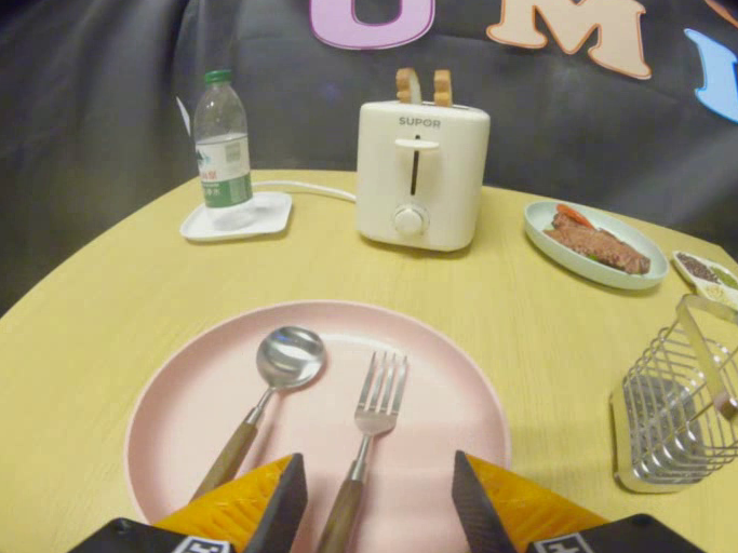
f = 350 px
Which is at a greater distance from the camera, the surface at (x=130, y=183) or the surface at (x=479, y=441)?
surface at (x=130, y=183)

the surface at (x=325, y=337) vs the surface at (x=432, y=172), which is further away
surface at (x=432, y=172)

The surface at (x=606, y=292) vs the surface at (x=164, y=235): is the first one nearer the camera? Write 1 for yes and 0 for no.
1

